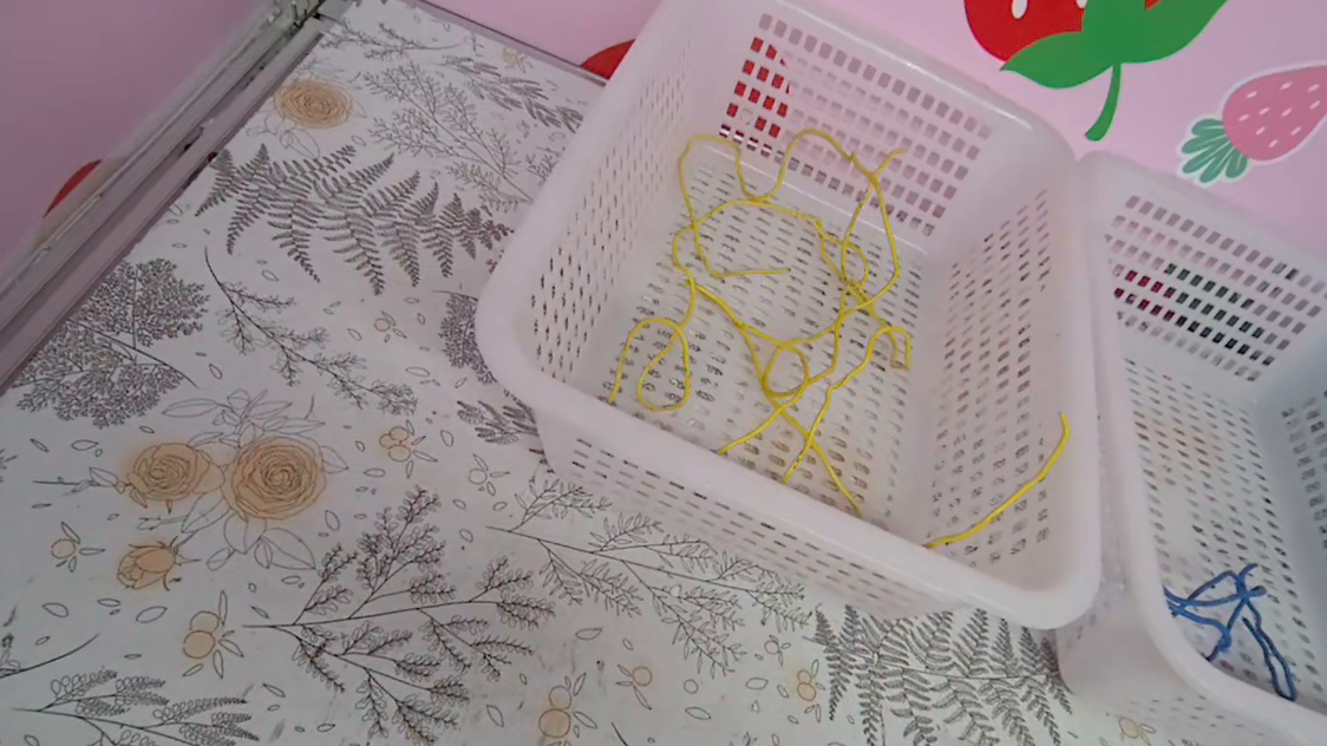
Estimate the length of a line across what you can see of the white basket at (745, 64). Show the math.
Actual size ~ 26.5 cm
Edge pixels: (550, 178), (1094, 426)
Size in pixels = sqrt((1094 - 550)**2 + (426 - 178)**2) = 598 px
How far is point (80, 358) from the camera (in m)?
0.35
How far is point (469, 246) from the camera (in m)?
0.45
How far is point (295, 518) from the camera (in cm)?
33.9
